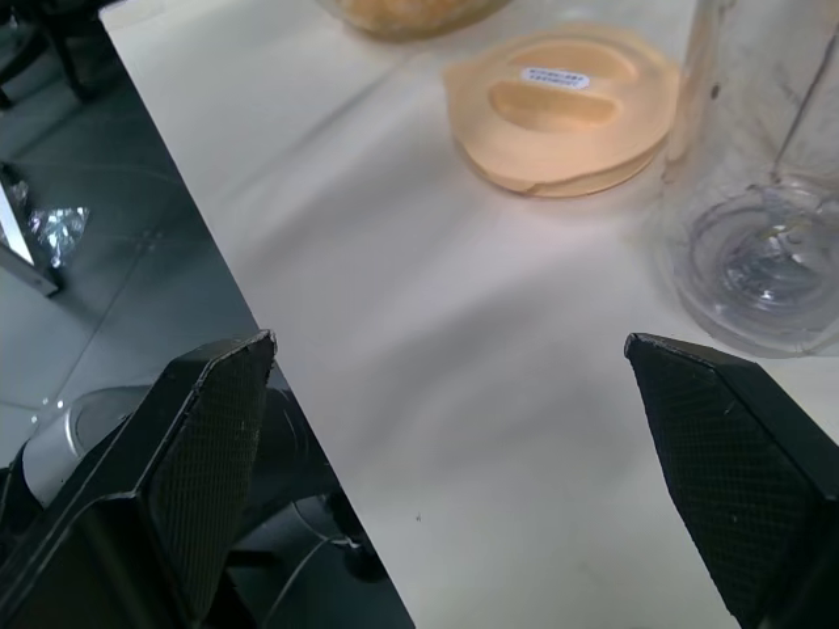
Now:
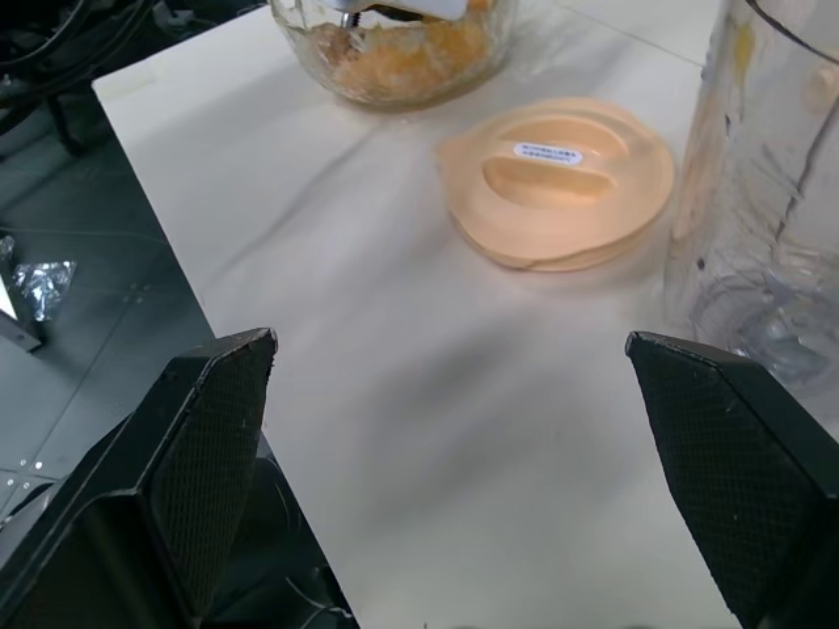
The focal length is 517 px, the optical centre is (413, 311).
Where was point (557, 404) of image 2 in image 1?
[553, 321]
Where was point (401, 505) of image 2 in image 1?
[400, 412]
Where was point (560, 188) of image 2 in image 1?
[566, 113]
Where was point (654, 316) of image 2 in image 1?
[655, 241]
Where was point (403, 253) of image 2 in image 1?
[408, 179]
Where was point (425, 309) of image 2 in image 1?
[428, 233]
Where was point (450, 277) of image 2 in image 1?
[453, 202]
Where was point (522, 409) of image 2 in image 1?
[519, 326]
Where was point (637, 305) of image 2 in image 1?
[638, 230]
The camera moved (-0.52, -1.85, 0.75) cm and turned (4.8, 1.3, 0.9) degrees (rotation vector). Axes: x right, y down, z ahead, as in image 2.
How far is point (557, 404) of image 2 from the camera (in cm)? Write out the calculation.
Same point in image 1: (553, 321)
Lens distortion: small
Without the rotation = (553, 321) rotated by (-4.8, -1.3, -0.9) degrees = (542, 362)
Disparity in y = 362 - 404 = -42 px
Pixels from centre = 362 - 311 = 51 px
Depth = (focal length * move down - pixels from centre * move ahead) / disparity = (517 * (-1.85) - 51 * 0.75) / (-42) = (-956.45 - 38.25) / (-42) = -994.7 / (-42) = 23.7 cm
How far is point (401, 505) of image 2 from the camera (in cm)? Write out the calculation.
Same point in image 1: (400, 412)
Lens distortion: small
Without the rotation = (400, 412) rotated by (-4.8, -1.3, -0.9) degrees = (390, 458)
Disparity in y = 458 - 505 = -47 px
Pixels from centre = 458 - 311 = 147 px
Depth = (focal length * move down - pixels from centre * move ahead) / disparity = (517 * (-1.85) - 147 * 0.75) / (-47) = (-956.45 - 110.25) / (-47) = -1066.7 / (-47) = 22.7 cm
